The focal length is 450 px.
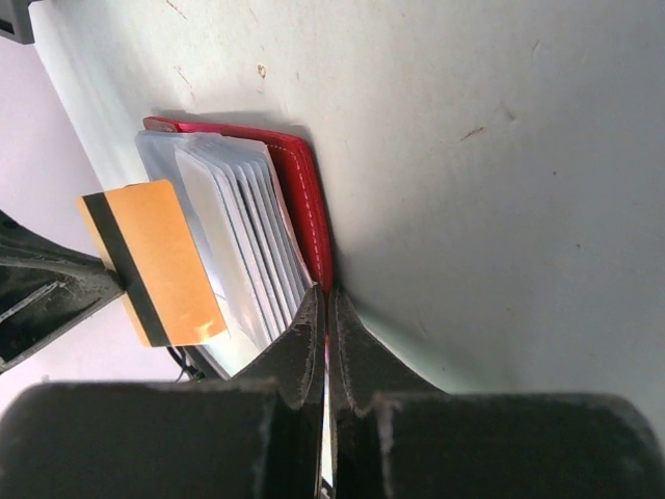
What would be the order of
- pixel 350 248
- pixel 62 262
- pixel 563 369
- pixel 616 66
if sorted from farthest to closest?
pixel 62 262 > pixel 350 248 > pixel 563 369 > pixel 616 66

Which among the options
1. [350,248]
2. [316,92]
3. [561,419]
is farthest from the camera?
[350,248]

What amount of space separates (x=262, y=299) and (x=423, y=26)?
0.11 meters

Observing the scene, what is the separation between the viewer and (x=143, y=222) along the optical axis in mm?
202

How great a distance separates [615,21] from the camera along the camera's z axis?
5.3 centimetres

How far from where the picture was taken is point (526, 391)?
94mm

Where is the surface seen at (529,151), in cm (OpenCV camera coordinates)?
(3.1, -1.5, 7.0)

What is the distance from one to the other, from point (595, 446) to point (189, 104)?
0.19m

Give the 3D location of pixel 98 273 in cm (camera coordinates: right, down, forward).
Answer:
(-11.5, 1.2, 21.9)

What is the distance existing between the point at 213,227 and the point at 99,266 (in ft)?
0.31

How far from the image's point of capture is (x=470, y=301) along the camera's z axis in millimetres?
97

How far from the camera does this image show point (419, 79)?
0.268ft

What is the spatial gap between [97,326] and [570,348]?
30.01 inches

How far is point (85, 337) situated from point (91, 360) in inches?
1.61

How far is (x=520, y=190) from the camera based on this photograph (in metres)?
0.07

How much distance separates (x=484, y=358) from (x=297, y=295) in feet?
0.23

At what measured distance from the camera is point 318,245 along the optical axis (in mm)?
136

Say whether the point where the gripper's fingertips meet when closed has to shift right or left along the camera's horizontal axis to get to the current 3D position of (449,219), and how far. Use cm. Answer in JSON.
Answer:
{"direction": "right", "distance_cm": 2.5}

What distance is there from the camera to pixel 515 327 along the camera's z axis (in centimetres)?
8.9

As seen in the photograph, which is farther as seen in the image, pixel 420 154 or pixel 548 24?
pixel 420 154

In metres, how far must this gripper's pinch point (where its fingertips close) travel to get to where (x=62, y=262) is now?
0.15

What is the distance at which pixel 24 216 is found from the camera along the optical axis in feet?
2.03

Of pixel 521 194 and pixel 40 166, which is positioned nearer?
pixel 521 194

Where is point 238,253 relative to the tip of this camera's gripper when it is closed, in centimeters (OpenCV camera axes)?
(-3.1, -1.6, 0.4)

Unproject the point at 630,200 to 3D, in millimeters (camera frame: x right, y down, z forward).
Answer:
(41, -7, 60)

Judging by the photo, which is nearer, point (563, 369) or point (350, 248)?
point (563, 369)

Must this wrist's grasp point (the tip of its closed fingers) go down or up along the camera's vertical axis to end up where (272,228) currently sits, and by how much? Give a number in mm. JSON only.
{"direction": "up", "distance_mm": 24}
